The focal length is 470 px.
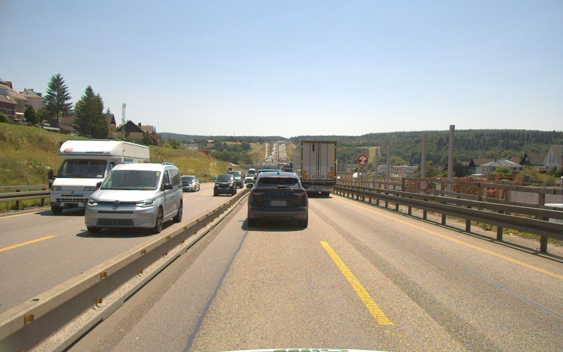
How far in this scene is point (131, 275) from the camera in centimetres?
604

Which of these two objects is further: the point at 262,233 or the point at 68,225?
the point at 68,225

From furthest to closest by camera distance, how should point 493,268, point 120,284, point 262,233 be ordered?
point 262,233 → point 493,268 → point 120,284

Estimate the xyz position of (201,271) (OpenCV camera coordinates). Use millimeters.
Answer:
(-1354, 1485, 7539)

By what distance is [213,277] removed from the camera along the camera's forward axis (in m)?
7.10

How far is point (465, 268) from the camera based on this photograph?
802cm

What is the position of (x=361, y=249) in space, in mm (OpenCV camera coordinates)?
(1594, 1543, 10033)

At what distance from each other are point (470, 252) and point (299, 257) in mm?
3761

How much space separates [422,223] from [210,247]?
28.6 ft

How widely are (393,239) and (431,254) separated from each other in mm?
2209

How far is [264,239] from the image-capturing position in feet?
36.9

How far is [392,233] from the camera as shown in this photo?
1291cm

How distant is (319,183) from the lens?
34592mm

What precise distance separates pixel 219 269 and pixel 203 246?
2421 millimetres

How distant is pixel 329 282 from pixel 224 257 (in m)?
2.71

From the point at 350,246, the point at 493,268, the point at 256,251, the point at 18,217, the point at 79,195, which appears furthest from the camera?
the point at 79,195

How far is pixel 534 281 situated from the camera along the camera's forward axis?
707cm

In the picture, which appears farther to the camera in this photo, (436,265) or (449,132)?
(449,132)

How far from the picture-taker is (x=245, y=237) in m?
11.6

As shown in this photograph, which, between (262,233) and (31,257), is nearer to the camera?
(31,257)

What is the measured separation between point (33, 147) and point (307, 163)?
59789 millimetres

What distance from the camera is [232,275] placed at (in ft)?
23.9

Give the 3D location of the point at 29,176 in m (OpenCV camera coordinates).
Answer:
(-16.98, 0.20, 31.30)
